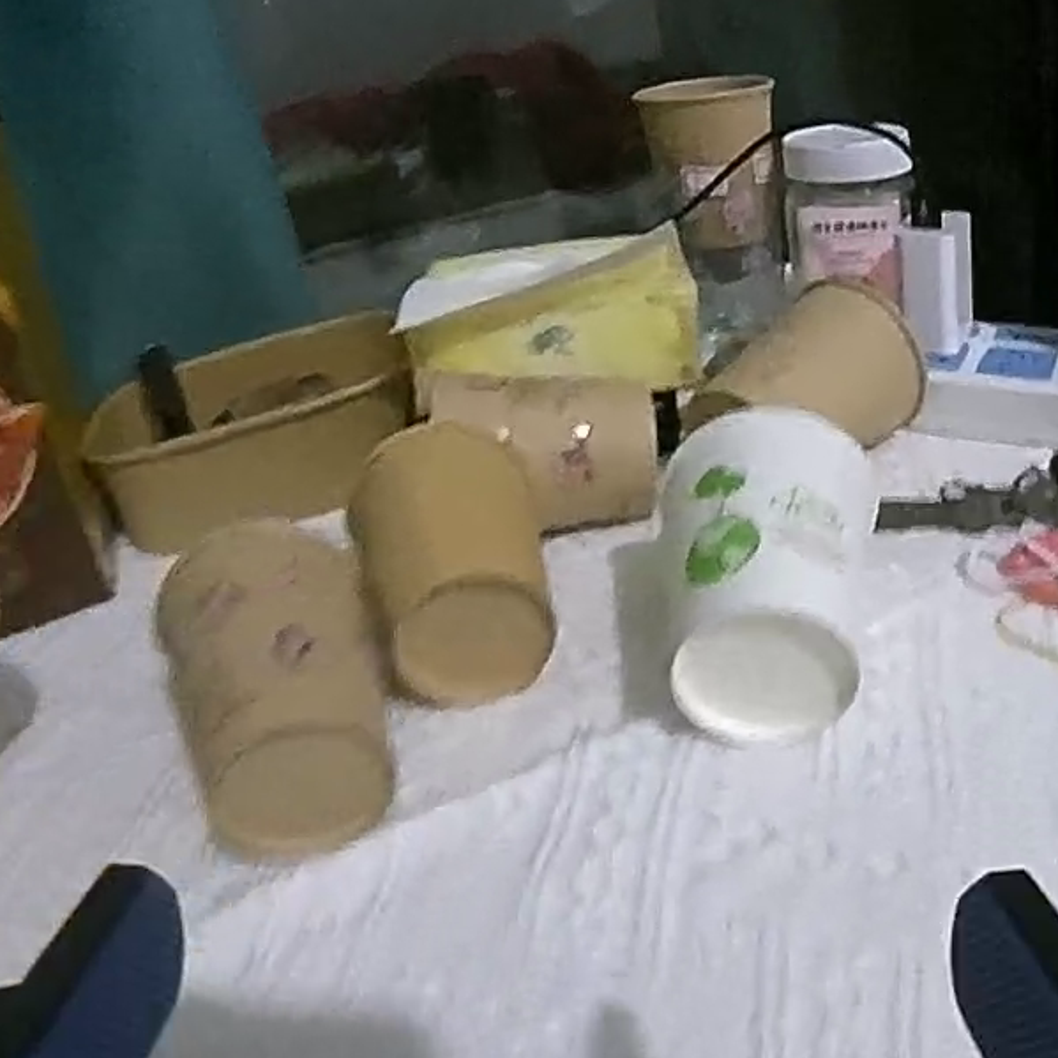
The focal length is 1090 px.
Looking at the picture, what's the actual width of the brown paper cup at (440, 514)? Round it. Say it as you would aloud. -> two inches
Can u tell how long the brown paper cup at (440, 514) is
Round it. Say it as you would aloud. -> four inches
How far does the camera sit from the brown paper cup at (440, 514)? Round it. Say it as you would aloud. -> fourteen inches
